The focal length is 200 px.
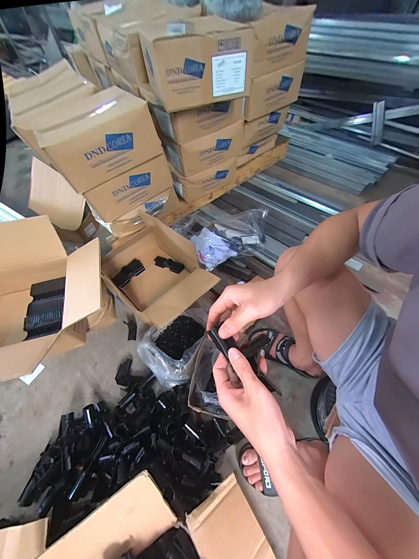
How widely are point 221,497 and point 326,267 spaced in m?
0.566

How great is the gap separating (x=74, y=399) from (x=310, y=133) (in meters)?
2.130

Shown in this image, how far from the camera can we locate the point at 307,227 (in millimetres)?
972

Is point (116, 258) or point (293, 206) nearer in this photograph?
point (116, 258)

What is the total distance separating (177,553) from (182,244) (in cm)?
74.2

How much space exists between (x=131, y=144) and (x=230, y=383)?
0.675 metres

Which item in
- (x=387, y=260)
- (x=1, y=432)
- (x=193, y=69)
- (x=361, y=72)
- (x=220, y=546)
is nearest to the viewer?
(x=387, y=260)

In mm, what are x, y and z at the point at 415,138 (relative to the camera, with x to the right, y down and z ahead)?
(1443, -988, 1383)

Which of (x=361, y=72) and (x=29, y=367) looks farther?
(x=361, y=72)

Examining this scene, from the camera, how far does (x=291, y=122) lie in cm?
168.0

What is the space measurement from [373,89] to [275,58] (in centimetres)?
128.2

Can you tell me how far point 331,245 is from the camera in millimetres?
349

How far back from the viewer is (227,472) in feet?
1.783

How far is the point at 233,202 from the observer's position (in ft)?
3.558

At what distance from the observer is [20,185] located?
136.1cm

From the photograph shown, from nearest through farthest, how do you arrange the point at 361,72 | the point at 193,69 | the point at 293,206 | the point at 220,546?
the point at 220,546
the point at 193,69
the point at 293,206
the point at 361,72

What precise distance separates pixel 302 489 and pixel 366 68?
236.7 centimetres

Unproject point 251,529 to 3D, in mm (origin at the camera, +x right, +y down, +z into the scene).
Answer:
(93, 554, 438)

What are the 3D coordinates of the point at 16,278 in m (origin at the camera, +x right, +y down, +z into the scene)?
(-0.654, -0.002, 0.668)

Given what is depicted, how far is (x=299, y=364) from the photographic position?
622 mm

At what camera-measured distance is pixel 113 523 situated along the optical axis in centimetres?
37.5

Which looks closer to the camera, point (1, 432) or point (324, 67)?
point (1, 432)

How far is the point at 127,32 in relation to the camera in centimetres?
63.5
